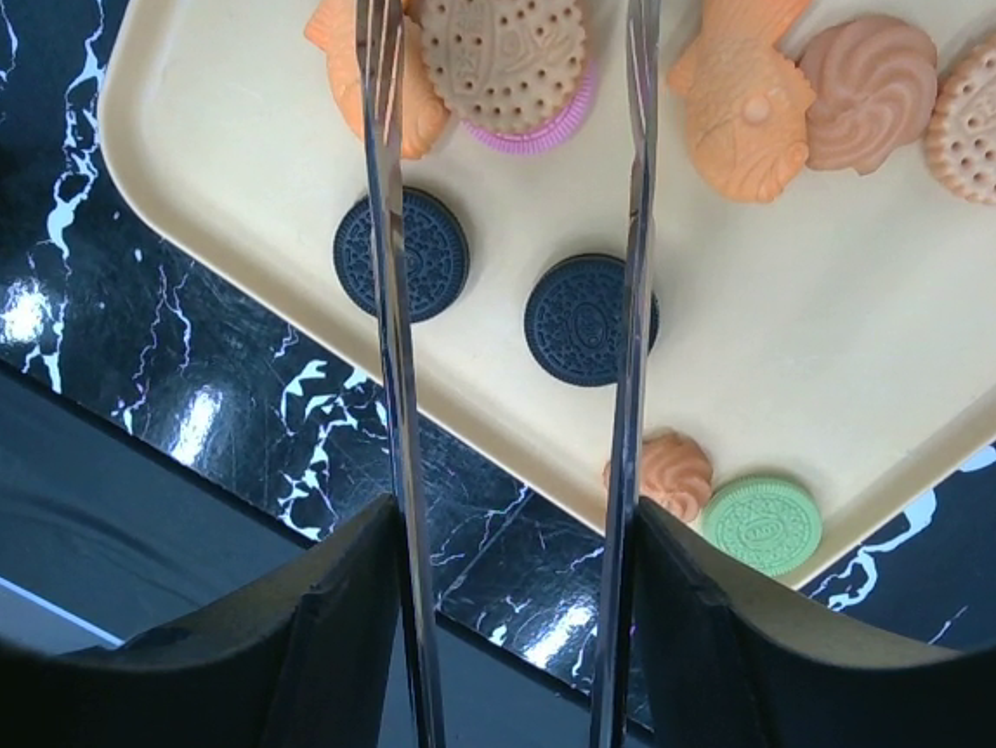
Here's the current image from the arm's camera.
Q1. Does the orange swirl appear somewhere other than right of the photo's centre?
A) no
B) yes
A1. A

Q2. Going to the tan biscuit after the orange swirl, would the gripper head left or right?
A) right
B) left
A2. B

